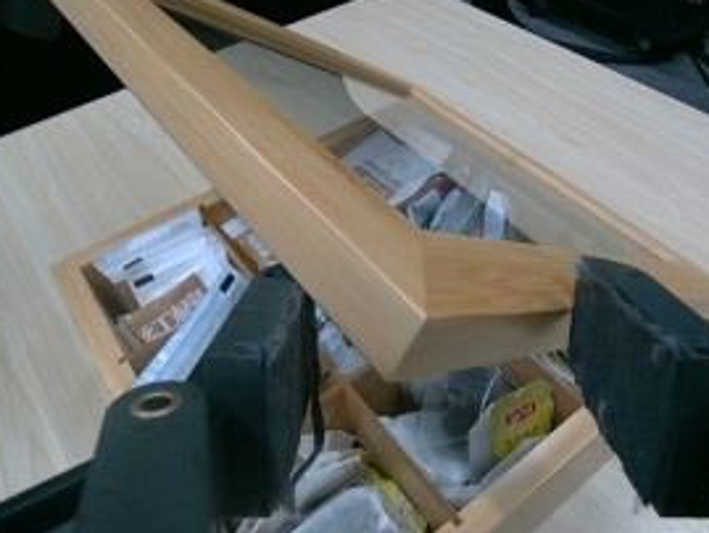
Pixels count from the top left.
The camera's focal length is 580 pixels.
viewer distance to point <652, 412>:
69 millimeters
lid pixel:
<272, 193>
